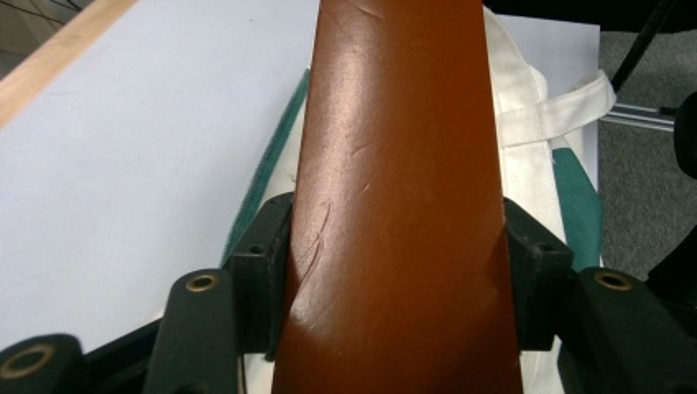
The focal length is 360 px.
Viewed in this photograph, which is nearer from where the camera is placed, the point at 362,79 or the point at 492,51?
the point at 362,79

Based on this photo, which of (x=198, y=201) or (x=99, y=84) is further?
(x=99, y=84)

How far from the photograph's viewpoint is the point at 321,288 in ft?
0.254

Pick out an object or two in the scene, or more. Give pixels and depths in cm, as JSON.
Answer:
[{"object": "book", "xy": [403, 206], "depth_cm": 8.3}]

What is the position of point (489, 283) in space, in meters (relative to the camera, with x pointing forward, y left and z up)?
(0.077, -0.030, -0.019)

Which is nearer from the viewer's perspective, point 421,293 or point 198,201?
point 421,293

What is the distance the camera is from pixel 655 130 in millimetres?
924

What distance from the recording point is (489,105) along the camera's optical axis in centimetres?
9.2

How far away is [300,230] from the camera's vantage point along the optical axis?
0.082 m

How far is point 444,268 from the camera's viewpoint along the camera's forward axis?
7.8 centimetres

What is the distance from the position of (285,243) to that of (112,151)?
0.949 feet

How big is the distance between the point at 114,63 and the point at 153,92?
73 millimetres

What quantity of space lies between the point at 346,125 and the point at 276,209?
0.028m

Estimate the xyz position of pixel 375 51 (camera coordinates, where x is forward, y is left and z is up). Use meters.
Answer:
(0.099, -0.007, 0.040)

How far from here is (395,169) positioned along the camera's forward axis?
0.086 meters

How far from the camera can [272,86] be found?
323 mm

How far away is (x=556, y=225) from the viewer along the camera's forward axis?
0.200 metres

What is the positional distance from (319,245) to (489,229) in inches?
1.52
